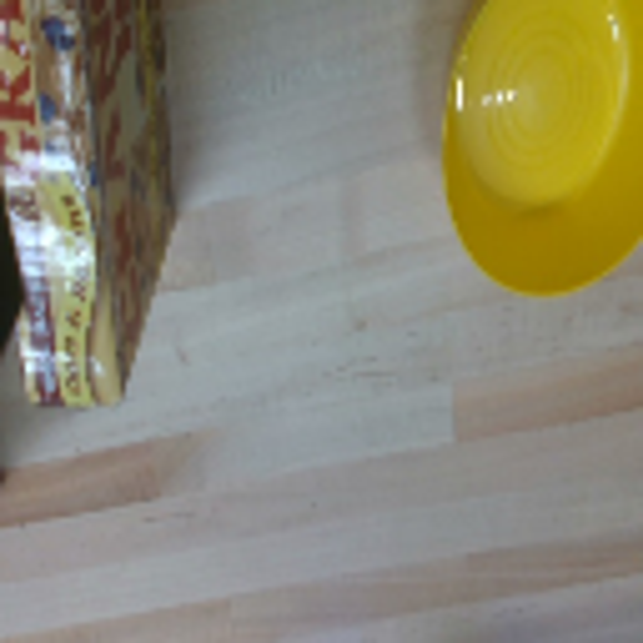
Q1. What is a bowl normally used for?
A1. holding or serving food

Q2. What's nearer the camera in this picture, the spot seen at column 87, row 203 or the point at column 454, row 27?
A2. the spot seen at column 87, row 203

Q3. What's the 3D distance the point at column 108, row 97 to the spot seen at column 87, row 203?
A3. about 3.3 cm

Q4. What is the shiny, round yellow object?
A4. a bowl

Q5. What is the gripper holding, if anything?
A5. nothing visible

